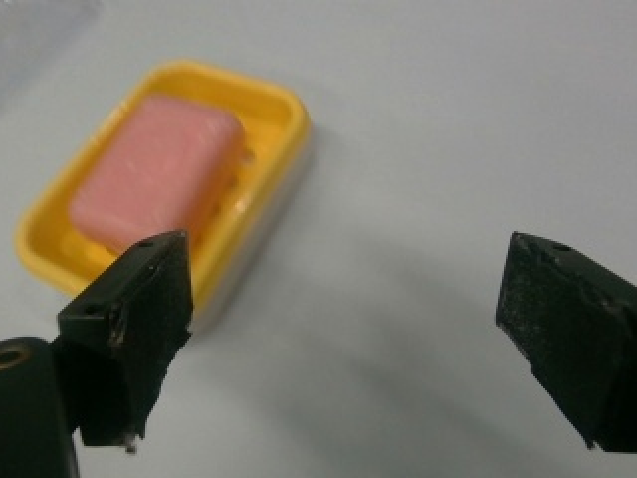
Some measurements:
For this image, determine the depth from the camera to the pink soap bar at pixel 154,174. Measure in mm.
Approximately 185 millimetres.

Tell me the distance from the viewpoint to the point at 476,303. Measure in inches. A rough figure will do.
Its depth is about 8 inches.

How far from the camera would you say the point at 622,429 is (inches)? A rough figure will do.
It's roughly 3 inches from the lens.

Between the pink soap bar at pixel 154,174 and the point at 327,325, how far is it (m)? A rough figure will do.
I get 0.10 metres.

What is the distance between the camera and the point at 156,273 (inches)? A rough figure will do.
3 inches from the camera.

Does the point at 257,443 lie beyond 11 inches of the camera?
no

